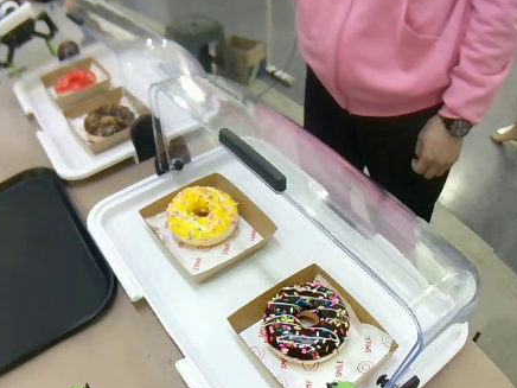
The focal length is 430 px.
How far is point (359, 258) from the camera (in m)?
0.312
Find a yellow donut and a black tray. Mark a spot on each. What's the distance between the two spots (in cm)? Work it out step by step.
Yellow donut: pixel (202, 214), depth ~ 55.4 cm
Black tray: pixel (19, 275), depth ~ 54.4 cm
Offset across the image ~ 27.0 cm
Depth offset = 55.4 - 54.4 = 1.0 cm
Straight-line distance = sqrt(offset across the image**2 + depth offset**2) = sqrt(27.0**2 + 1.0**2) = 27.0 cm
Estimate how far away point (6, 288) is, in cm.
53.0
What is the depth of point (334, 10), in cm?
60.3
